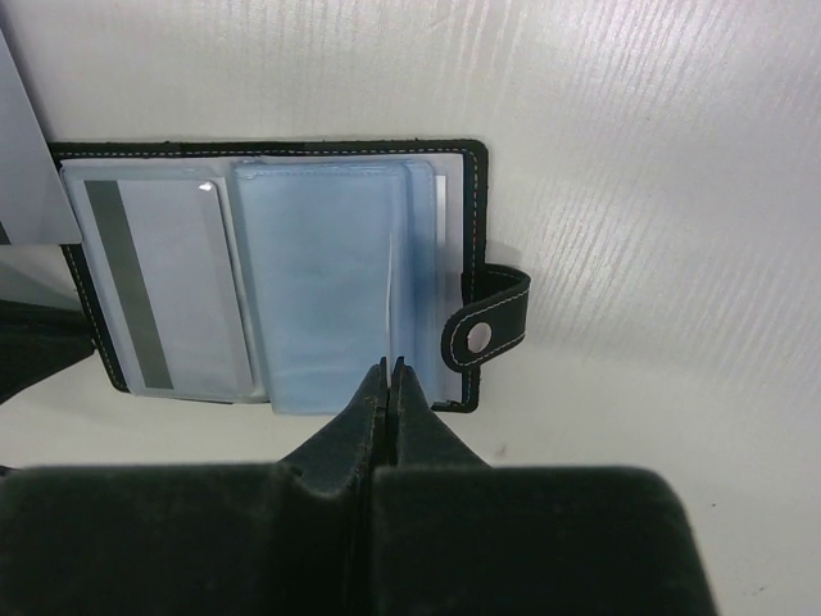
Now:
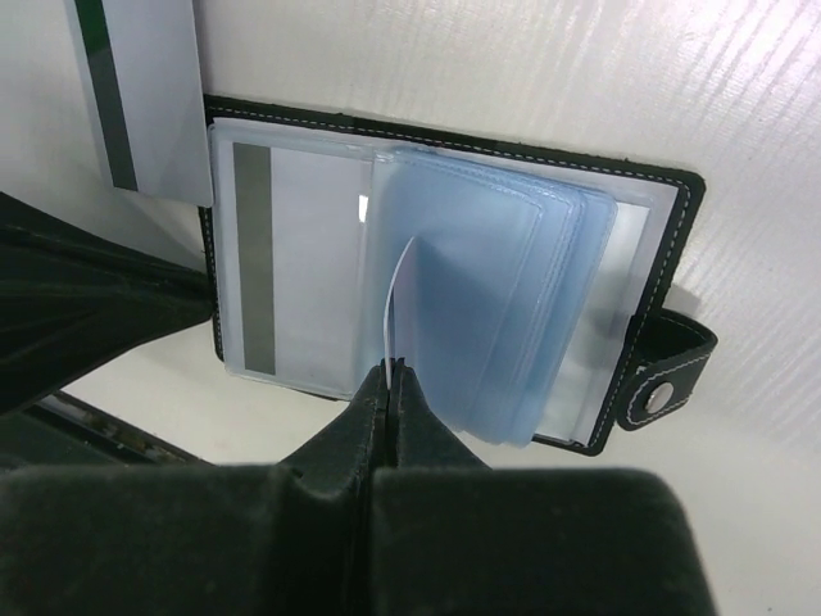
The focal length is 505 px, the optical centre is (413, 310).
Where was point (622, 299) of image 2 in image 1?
[448, 261]
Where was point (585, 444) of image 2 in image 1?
[461, 402]
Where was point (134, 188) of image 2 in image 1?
[6, 241]
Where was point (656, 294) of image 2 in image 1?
[476, 251]
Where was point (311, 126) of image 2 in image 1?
[144, 156]
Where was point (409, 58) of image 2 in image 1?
[214, 82]
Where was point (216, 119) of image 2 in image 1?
[63, 163]
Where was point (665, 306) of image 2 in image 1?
[487, 261]
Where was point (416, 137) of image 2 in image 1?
[238, 152]
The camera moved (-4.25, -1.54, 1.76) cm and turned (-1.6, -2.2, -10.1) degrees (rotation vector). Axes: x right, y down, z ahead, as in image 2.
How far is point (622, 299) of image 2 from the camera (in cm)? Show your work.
Same point in image 1: (448, 261)
Lens distortion: small
Without the rotation = (448, 261) rotated by (1.6, 2.2, 10.1) degrees = (477, 255)
Disparity in x = 477 - 622 = -145 px
Pixels from centre = 477 - 413 = 64 px
Depth = (focal length * move right - pixels from centre * move ahead) / disparity = (505 * (-4.25) - 64 * 1.76) / (-145) = (-2146.25 - 112.64) / (-145) = -2258.89 / (-145) = 15.6 cm
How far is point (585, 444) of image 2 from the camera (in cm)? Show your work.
Same point in image 1: (461, 402)
Lens distortion: small
Without the rotation = (461, 402) rotated by (1.6, 2.2, 10.1) degrees = (465, 397)
Disparity in x = 465 - 585 = -120 px
Pixels from centre = 465 - 413 = 52 px
Depth = (focal length * move right - pixels from centre * move ahead) / disparity = (505 * (-4.25) - 52 * 1.76) / (-120) = (-2146.25 - 91.52) / (-120) = -2237.77 / (-120) = 18.6 cm
